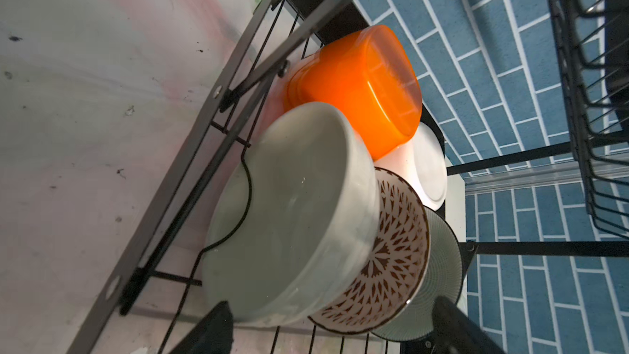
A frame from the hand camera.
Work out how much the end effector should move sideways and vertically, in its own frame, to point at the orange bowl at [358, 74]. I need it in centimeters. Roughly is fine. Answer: 2 cm to the right and 7 cm up
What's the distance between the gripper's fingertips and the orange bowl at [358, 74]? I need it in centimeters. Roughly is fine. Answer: 14 cm
